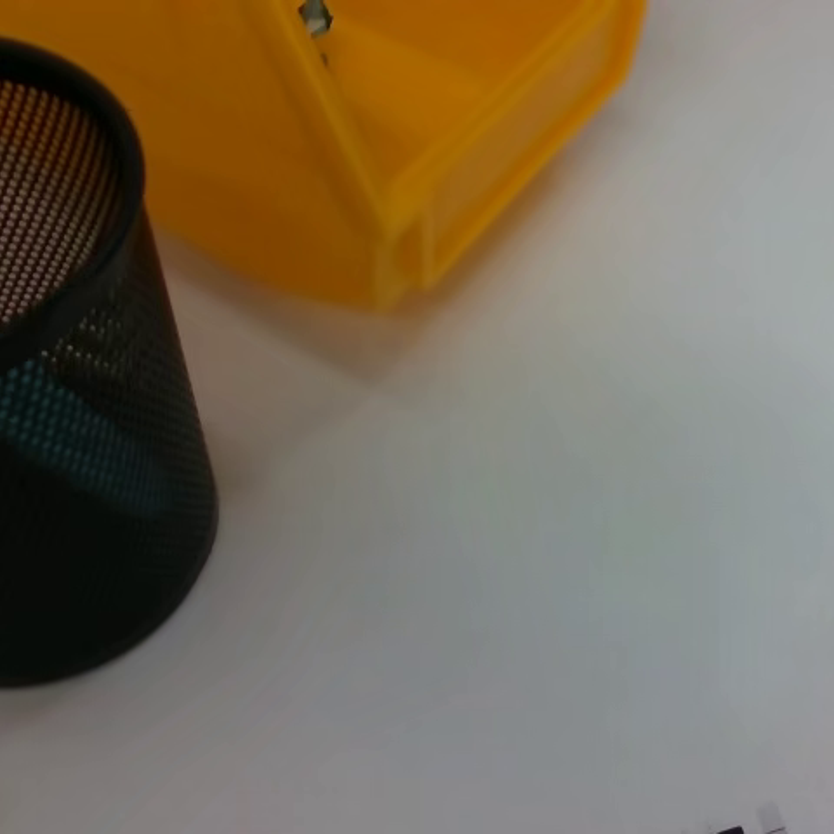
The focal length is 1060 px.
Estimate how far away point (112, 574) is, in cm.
21.2
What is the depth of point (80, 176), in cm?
19.7
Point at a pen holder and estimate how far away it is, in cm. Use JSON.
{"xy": [42, 485], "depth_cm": 18.1}
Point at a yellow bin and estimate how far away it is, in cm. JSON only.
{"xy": [423, 191], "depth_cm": 23.6}
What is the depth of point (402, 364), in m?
0.284
